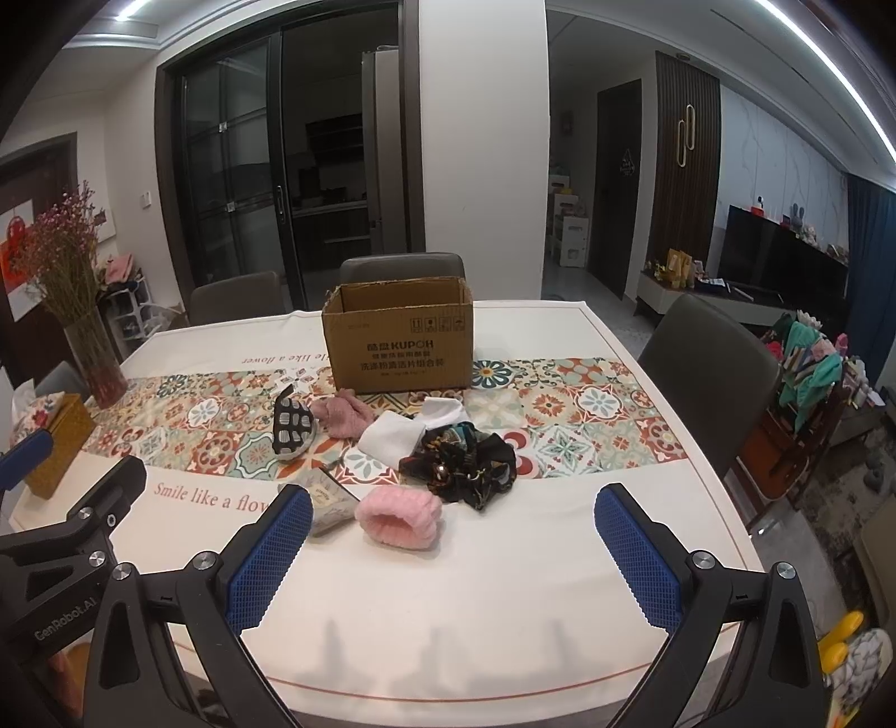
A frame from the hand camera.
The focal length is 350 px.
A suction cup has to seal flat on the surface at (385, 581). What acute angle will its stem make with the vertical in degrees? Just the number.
0
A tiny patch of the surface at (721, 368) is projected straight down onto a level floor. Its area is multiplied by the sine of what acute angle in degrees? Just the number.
24
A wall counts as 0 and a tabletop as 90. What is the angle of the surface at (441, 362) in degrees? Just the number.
1
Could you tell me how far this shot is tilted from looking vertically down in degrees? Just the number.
57
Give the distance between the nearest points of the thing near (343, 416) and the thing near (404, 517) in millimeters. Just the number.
136
